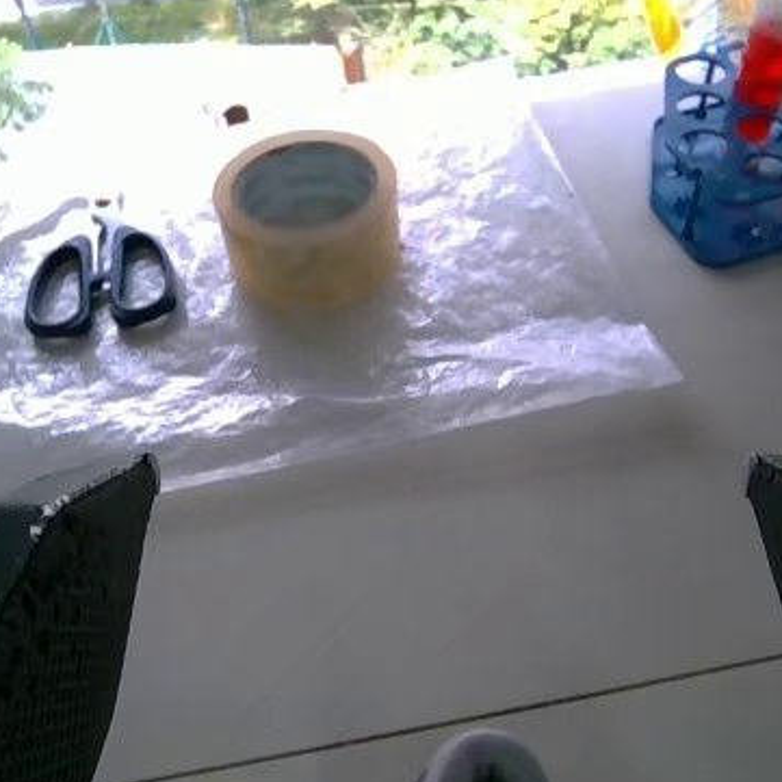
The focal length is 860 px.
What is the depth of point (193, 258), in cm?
49.0
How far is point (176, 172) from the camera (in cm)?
54.6
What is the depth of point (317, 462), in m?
0.392
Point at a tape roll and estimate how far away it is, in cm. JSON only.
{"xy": [308, 198], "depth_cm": 46.5}
